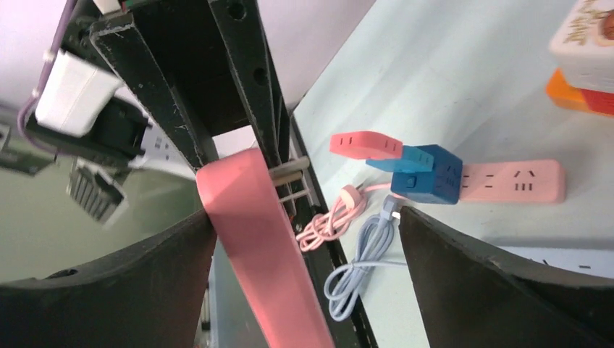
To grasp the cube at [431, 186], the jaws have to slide right.
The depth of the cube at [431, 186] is 0.35 m.
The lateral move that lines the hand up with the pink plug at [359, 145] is 0.05 m to the right.
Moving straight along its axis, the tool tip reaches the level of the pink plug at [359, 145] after 0.12 m.
